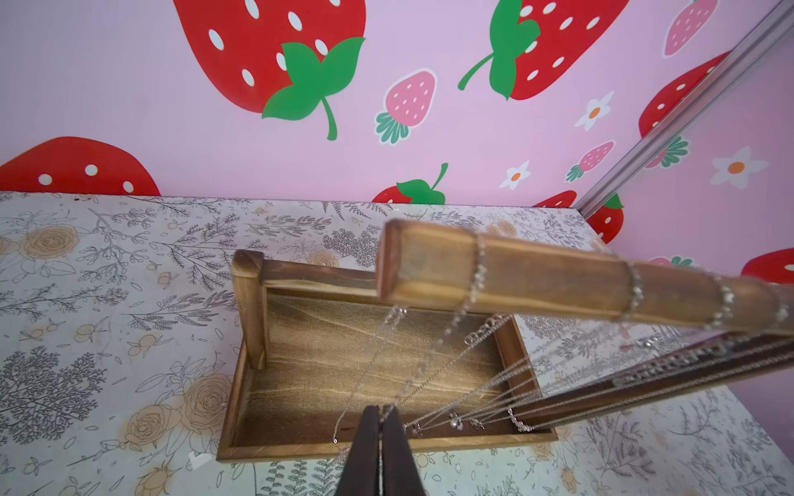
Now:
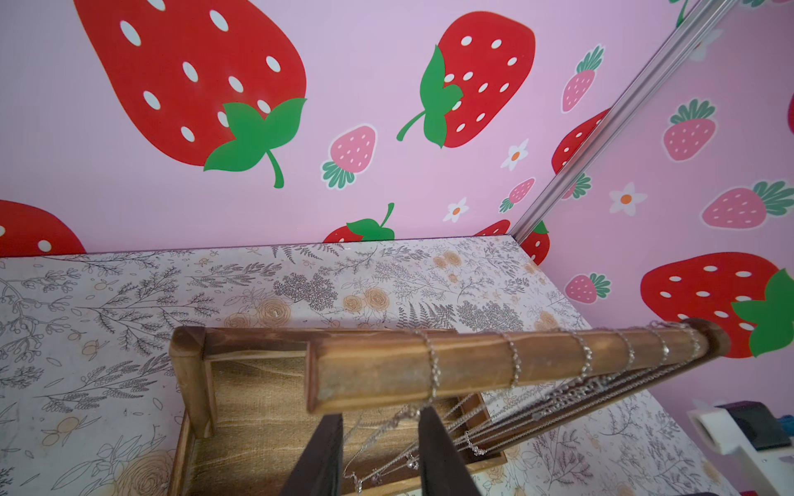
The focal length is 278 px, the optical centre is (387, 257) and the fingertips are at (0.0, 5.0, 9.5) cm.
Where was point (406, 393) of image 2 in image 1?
[500, 294]
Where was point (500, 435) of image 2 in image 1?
[554, 410]
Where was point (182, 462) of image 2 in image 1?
[239, 385]
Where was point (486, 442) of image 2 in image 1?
[534, 416]
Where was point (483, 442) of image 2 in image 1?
[530, 415]
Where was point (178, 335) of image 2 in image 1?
[239, 256]
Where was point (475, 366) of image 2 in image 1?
[585, 280]
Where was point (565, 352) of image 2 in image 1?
[696, 289]
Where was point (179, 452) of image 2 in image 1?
[237, 376]
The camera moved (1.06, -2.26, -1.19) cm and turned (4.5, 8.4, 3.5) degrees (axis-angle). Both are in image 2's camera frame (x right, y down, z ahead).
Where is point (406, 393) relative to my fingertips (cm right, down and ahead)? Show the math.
In image 1: (500, 294)
Lens distortion: small
Without the rotation = (500, 294) rotated by (-4.5, -8.4, -3.5) degrees = (459, 309)
Shift in y = 309 - 393 = -84 px
Pixels from centre = 309 - 257 = 52 px
Depth = (focal length * move down - pixels from centre * move ahead) / shift = (278 * (-2.26) - 52 * (-1.19)) / (-84) = (-628.28 - (-61.88)) / (-84) = -566.4 / (-84) = 6.7 cm
Right of the camera ~ 0.5 cm
Down from the camera ~ 3.1 cm
Offset = (right, down, depth) - fingertips = (0.5, 3.1, 6.7) - (0.0, 5.0, 9.5) = (0.5, -1.9, -2.8) cm
Is that point where the fingertips would close? no
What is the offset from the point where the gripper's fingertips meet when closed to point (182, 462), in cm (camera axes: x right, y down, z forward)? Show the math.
In image 1: (239, 385)
Lens distortion: small, but non-square pixels can throw off triangulation
Depth ~ 19.9 cm
Right of the camera ~ -14.7 cm
Down from the camera ~ 13.8 cm
Offset = (right, down, depth) - fingertips = (-14.7, 13.8, 19.9) - (0.0, 5.0, 9.5) = (-14.7, 8.8, 10.4) cm
Is that point where the fingertips would close? no
